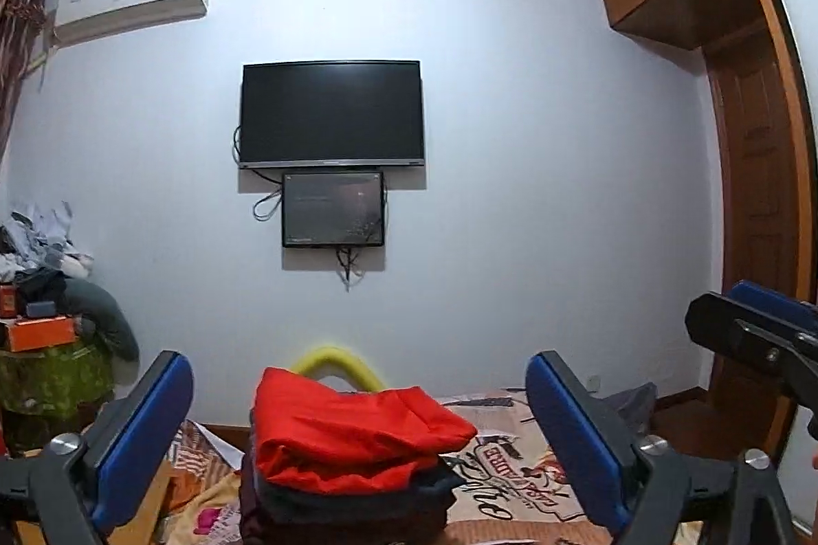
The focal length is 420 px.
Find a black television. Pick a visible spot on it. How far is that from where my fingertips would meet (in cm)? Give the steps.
Where the fingertips would meet: pixel (357, 349), depth ≈ 13.1 cm
Black television: pixel (302, 113), depth ≈ 158.1 cm
Forward = object depth - fingertip depth = 158.1 - 13.1 = 145.0 cm
Right of the fingertips ≈ -21.3 cm
Down from the fingertips ≈ -52.6 cm
Distance = √(forward² + right² + down²) = √(145.0² + (-21.3)² + (-52.6)²) = 155.7 cm
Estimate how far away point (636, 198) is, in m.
1.728
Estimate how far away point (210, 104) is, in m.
1.623
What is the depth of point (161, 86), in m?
1.609
